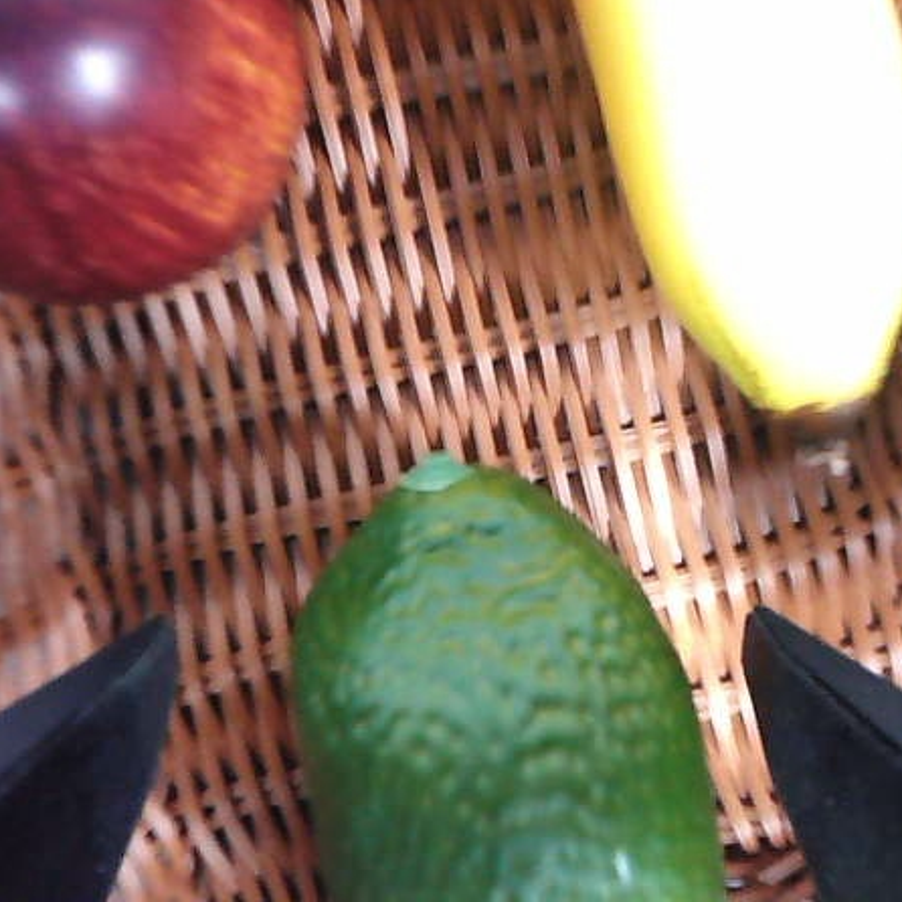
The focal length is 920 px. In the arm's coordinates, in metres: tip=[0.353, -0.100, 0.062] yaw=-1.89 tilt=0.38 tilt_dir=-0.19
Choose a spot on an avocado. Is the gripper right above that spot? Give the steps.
Avocado: at (500, 708)
Spot straight below the gripper: (471, 638)
Offset right in the picture ≈ 0.004 m
Offset up in the picture ≈ -0.003 m
Picture right, in the arm's axes = (cos(yaw), sin(yaw)) = (cos(-1.89), sin(-1.89)) = (-0.314, -0.949)
Picture up, in the arm's axes = (-sin(yaw), cos(yaw)) = (0.949, -0.314)
Move = offset right × picture right + offset up × picture up = 0.004 × (-0.314, -0.949) + (-0.003) × (0.949, -0.314) = (-0.004, -0.003) m
New position = tip + move = (0.353, -0.100) + (-0.004, -0.003) = (0.349, -0.103) m
Distance to move = √((-0.004)² + (-0.003)²) = 0.005 m
Lined up (within 0.02 m)? 0.005 < 0.02, so yes
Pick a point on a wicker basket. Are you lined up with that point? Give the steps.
Wicker basket: at (470, 336)
Spot straight below the gripper: (471, 638)
Offset right in the picture ≈ -0.002 m
Offset up in the picture ≈ 0.045 m
Picture right, in the arm's axes = (cos(yaw), sin(yaw)) = (cos(-1.89), sin(-1.89)) = (-0.314, -0.949)
Picture up, in the arm's axes = (-sin(yaw), cos(yaw)) = (0.949, -0.314)
Move = offset right × picture right + offset up × picture up = -0.002 × (-0.314, -0.949) + 0.045 × (0.949, -0.314) = (0.043, -0.012) m
New position = tip + move = (0.353, -0.100) + (0.043, -0.012) = (0.396, -0.112) m
Distance to move = √(0.043² + (-0.012)²) = 0.045 m
Lined up (within 0.02 m)? 0.045 ≥ 0.02, so no
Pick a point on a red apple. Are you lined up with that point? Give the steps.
Red apple: at (47, 102)
Spot straight below the gripper: (471, 638)
Offset right in the picture ≈ -0.045 m
Offset up in the picture ≈ 0.064 m
Picture right, in the arm's axes = (cos(yaw), sin(yaw)) = (cos(-1.89), sin(-1.89)) = (-0.314, -0.949)
Picture up, in the arm's axes = (-sin(yaw), cos(yaw)) = (0.949, -0.314)
Move = offset right × picture right + offset up × picture up = -0.045 × (-0.314, -0.949) + 0.064 × (0.949, -0.314) = (0.075, 0.023) m
New position = tip + move = (0.353, -0.100) + (0.075, 0.023) = (0.428, -0.077) m
Distance to move = √(0.075² + 0.023²) = 0.078 m
Lined up (within 0.02 m)? 0.078 ≥ 0.02, so no
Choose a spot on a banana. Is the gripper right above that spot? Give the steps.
Banana: at (763, 156)
Spot straight below the gripper: (471, 638)
Offset right in the picture ≈ 0.037 m
Offset up in the picture ≈ 0.063 m
Picture right, in the arm's axes = (cos(yaw), sin(yaw)) = (cos(-1.89), sin(-1.89)) = (-0.314, -0.949)
Picture up, in the arm's axes = (-sin(yaw), cos(yaw)) = (0.949, -0.314)
Move = offset right × picture right + offset up × picture up = 0.037 × (-0.314, -0.949) + 0.063 × (0.949, -0.314) = (0.048, -0.055) m
New position = tip + move = (0.353, -0.100) + (0.048, -0.055) = (0.401, -0.155) m
Distance to move = √(0.048² + (-0.055)²) = 0.073 m
Lined up (within 0.02 m)? 0.073 ≥ 0.02, so no
